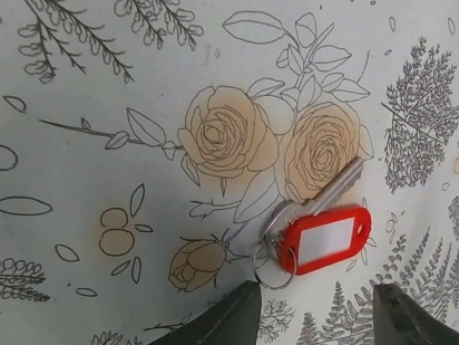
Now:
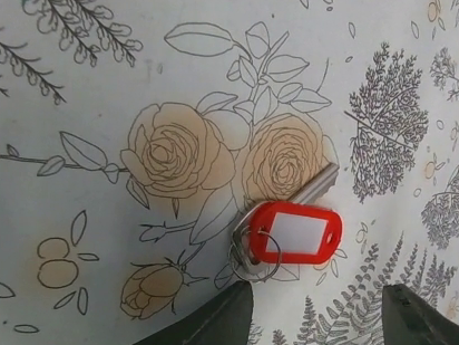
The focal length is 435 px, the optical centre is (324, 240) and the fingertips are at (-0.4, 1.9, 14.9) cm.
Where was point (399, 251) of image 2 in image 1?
[425, 244]
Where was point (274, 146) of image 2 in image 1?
[315, 133]
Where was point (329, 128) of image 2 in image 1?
[366, 119]
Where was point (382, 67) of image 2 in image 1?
[419, 61]
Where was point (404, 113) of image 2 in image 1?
[437, 107]
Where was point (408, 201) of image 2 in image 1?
[436, 194]
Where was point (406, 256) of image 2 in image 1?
[431, 249]
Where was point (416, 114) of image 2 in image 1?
[448, 109]
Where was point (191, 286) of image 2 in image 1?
[232, 263]
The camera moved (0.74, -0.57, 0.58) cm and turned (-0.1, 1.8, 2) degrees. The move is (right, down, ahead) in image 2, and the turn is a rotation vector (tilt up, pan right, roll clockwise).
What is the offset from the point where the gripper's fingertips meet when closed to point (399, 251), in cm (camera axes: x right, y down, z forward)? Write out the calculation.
Same point in image 1: (425, 244)
Lens distortion: small
Corrected for the turn = (425, 244) rotated by (0.1, -1.8, -2) degrees = (411, 240)
Shift in x = 411 - 399 = 12 px
Pixels from centre = 411 - 324 = 87 px
Depth = (focal length * move right - pixels from centre * move ahead) / shift = (435 * 0.74 - 87 * 0.58) / 12 = (321.9 - 50.46) / 12 = 271.44 / 12 = 22.6 cm
Right of the camera = (x - centre x) * depth / focal length = (399 - 324) * 22.6 / 435 = 3.9 cm
Down from the camera = (y - centre y) * depth / focal length = (251 - 240) * 22.6 / 435 = 0.6 cm
From the fingertips = (right, down, depth) - fingertips = (3.9, 0.6, 22.6) - (-0.4, 1.9, 14.9) = (4.3, -1.3, 7.7) cm
Between the fingers? no
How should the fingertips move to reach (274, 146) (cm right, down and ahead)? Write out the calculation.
Same point in image 1: (315, 133)
Lens distortion: small
Corrected for the turn = (315, 133) rotated by (0.1, -1.8, -2) degrees = (298, 133)
Shift in x = 298 - 274 = 24 px
Pixels from centre = 298 - 324 = -26 px
Depth = (focal length * move right - pixels from centre * move ahead) / shift = (435 * 0.74 - (-26) * 0.58) / 24 = (321.9 - (-15.08)) / 24 = 336.98 / 24 = 14.0 cm
Right of the camera = (x - centre x) * depth / focal length = (274 - 324) * 14.0 / 435 = -1.6 cm
Down from the camera = (y - centre y) * depth / focal length = (146 - 240) * 14.0 / 435 = -3.0 cm
From the fingertips = (right, down, depth) - fingertips = (-1.6, -3.0, 14.0) - (-0.4, 1.9, 14.9) = (-1.2, -4.9, -0.9) cm
Between the fingers? no
